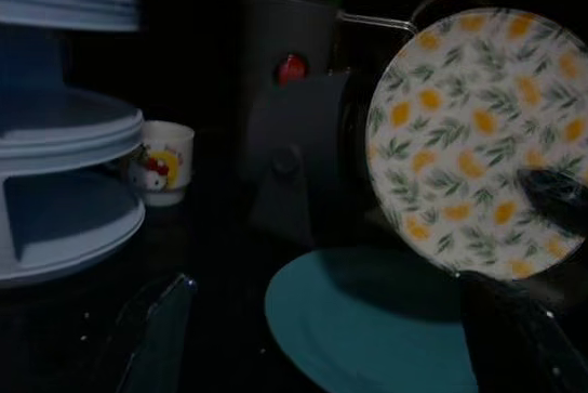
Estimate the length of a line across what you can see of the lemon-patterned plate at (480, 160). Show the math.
Physical size ~ 18.9 cm
Opposite edges: (424, 256), (559, 26)
Size in the image = sqrt((559 - 424)**2 + (256 - 26)**2) = 267 px
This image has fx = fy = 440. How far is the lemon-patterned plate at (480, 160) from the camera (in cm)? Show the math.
Distance = focal length * physical size / size in the image = 440 * 18.9 / 267 = 31.1 cm
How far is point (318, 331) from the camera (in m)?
0.319
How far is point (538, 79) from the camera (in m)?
0.314
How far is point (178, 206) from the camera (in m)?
0.509
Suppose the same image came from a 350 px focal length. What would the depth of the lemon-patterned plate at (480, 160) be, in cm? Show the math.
Distance = focal length * physical size / size in the image = 350 * 18.9 / 267 = 24.8 cm
